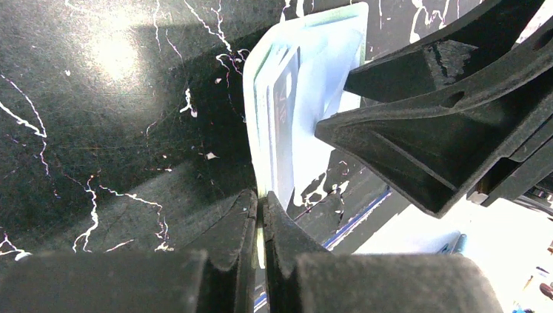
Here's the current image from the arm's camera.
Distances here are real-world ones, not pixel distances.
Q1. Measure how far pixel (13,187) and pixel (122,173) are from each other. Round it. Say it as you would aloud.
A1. Four centimetres

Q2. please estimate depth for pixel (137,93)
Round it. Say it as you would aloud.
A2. Fourteen centimetres

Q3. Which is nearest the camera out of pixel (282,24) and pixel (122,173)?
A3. Pixel (122,173)

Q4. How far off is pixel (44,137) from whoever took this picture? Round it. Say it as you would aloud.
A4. Twelve centimetres

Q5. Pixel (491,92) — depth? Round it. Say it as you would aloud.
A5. Eleven centimetres

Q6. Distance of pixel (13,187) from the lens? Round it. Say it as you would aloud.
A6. Twelve centimetres

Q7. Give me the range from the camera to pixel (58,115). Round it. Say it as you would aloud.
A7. Twelve centimetres

